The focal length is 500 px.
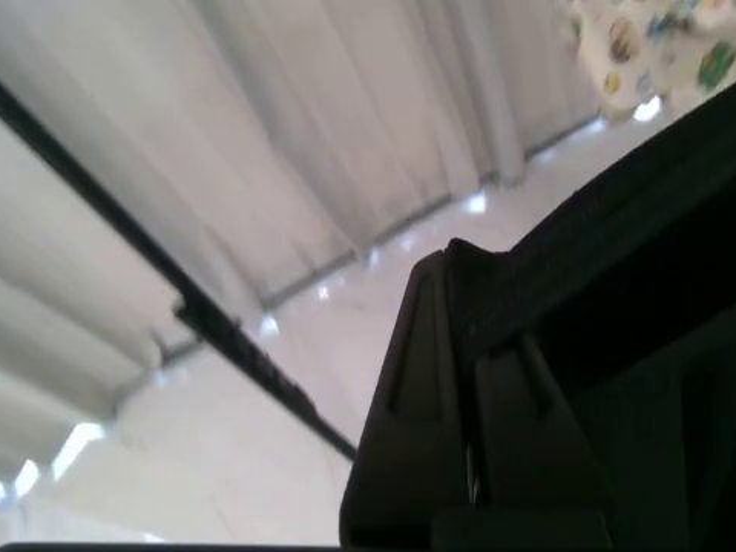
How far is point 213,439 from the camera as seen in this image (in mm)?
1361

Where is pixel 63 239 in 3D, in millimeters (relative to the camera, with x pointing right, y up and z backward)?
(-738, 88, -1265)

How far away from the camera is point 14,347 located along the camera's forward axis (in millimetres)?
1347

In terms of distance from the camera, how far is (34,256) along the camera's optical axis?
1265mm

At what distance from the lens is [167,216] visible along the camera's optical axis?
1326 mm

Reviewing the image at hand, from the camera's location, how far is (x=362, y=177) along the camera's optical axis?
147.4 cm

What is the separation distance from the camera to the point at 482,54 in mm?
1241

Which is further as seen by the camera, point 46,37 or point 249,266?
point 249,266

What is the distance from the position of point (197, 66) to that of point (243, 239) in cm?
48.5

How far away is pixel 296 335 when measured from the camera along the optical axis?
1.492m

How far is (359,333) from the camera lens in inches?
55.18

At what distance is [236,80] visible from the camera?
1179 millimetres

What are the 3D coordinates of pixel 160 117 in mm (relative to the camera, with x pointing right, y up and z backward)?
(-469, 361, -1168)

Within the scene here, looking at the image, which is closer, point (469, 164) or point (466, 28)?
point (466, 28)

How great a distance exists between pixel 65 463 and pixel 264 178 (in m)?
1.035

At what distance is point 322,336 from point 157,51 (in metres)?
0.811

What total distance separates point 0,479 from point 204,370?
650mm

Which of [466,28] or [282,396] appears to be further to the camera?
[466,28]

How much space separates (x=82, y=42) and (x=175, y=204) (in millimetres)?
411

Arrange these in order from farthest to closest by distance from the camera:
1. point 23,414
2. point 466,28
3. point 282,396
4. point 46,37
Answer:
1. point 23,414
2. point 466,28
3. point 46,37
4. point 282,396

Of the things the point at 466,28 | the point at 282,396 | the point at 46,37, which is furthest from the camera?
the point at 466,28

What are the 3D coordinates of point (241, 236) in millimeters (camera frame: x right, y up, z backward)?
(-354, 110, -1444)

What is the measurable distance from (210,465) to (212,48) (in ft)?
3.315
